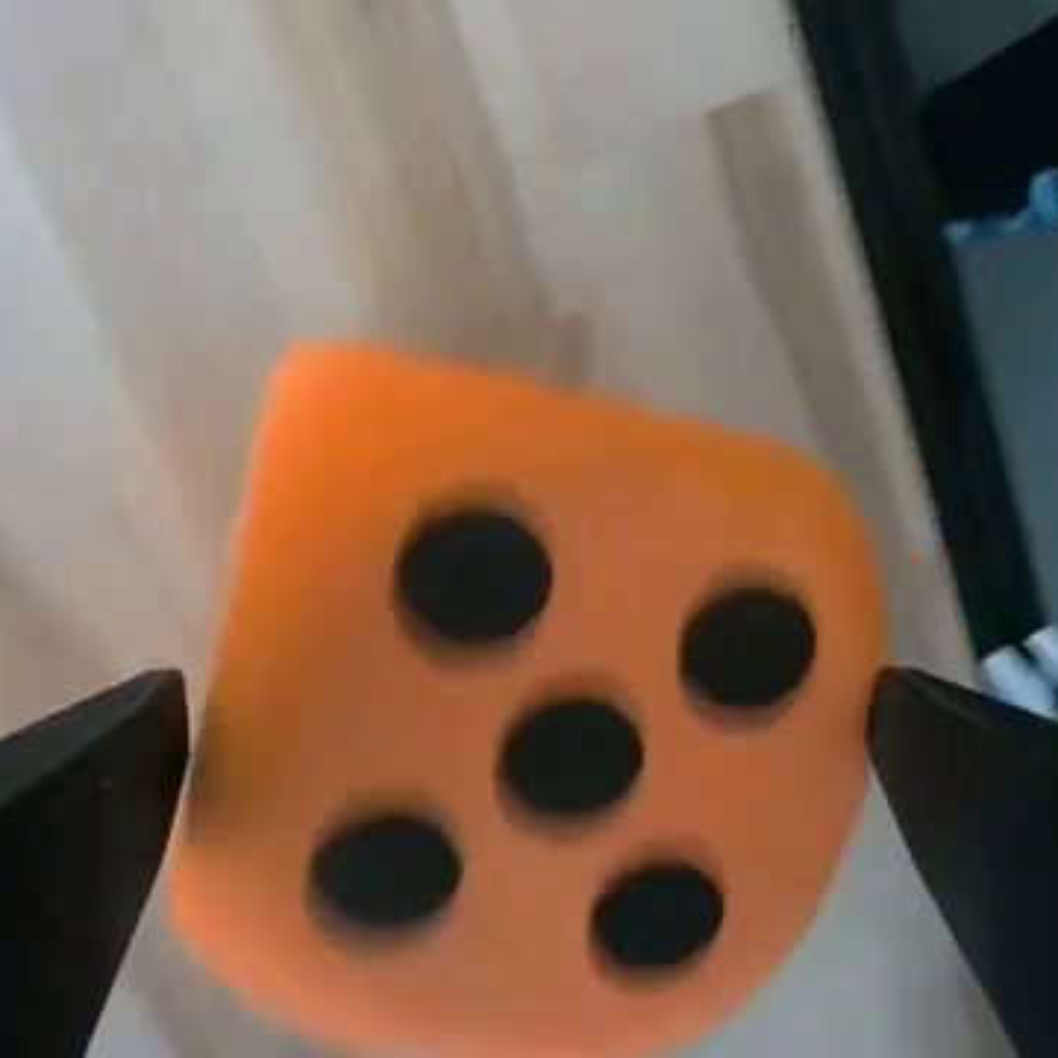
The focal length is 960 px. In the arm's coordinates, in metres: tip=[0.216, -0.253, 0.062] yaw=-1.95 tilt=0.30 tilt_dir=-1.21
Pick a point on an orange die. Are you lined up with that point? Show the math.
Orange die: pixel (530, 780)
Where the gripper would land: (536, 703)
Offset right in the image ≈ -0.002 m
Offset up in the image ≈ -0.007 m
Image right, in the arm's axes = (cos(yaw), sin(yaw)) = (cos(-1.95), sin(-1.95)) = (-0.370, -0.929)
Image up, in the arm's axes = (-sin(yaw), cos(yaw)) = (0.929, -0.370)
Move = offset right × image right + offset up × image up = -0.002 × (-0.370, -0.929) + (-0.007) × (0.929, -0.370) = (-0.006, 0.004) m
New position = tip + move = (0.216, -0.253) + (-0.006, 0.004) = (0.210, -0.249) m
Distance to move = √((-0.006)² + 0.004²) = 0.007 m
Lined up (within 0.02 m)? 0.007 < 0.02, so yes
